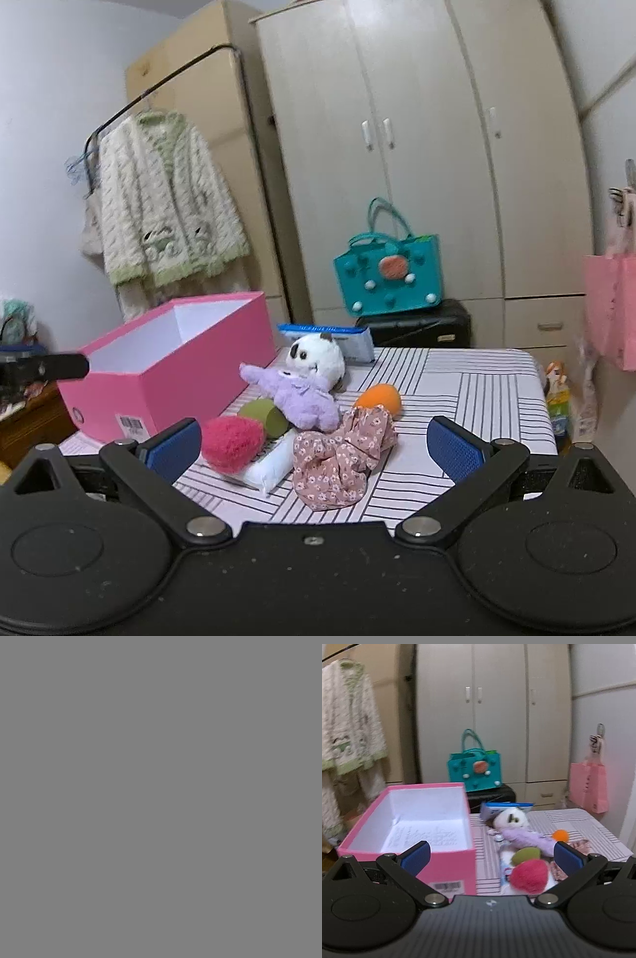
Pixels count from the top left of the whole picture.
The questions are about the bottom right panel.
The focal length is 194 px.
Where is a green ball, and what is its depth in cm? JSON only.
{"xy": [525, 854], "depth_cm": 32.2}
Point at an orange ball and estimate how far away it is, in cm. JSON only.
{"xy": [560, 835], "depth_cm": 39.9}
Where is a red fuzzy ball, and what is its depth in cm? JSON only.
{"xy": [530, 876], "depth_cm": 26.7}
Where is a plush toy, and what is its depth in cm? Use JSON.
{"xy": [521, 829], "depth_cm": 35.7}
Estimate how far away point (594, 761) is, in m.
1.030
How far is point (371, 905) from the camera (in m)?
0.049
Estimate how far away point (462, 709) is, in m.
1.107
